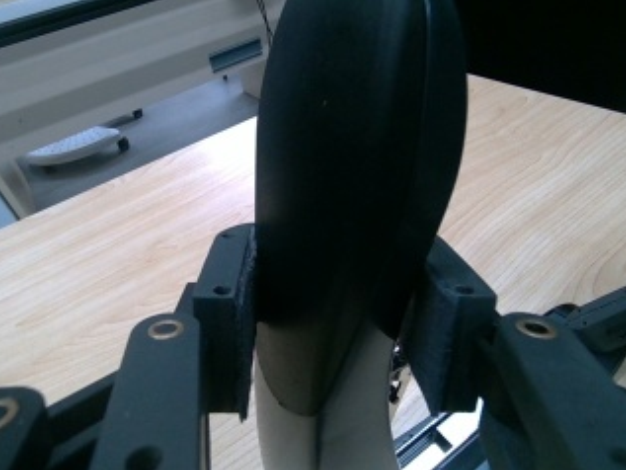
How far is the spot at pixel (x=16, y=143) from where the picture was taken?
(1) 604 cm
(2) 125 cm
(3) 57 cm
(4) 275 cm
2
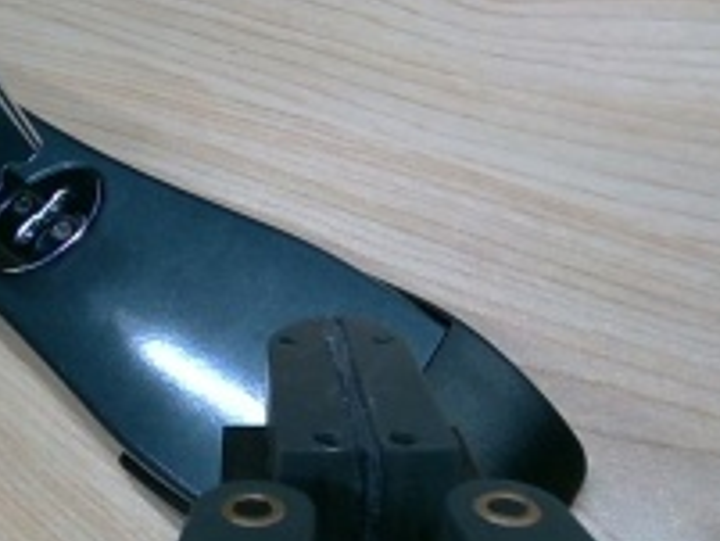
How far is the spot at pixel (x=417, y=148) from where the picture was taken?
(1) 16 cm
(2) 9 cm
1
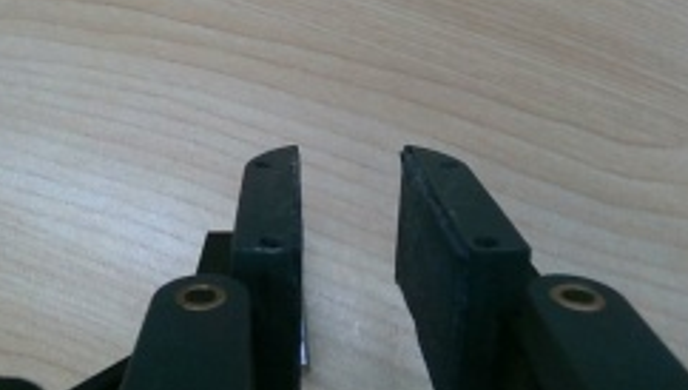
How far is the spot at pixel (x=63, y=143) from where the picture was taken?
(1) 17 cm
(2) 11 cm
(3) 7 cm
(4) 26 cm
1
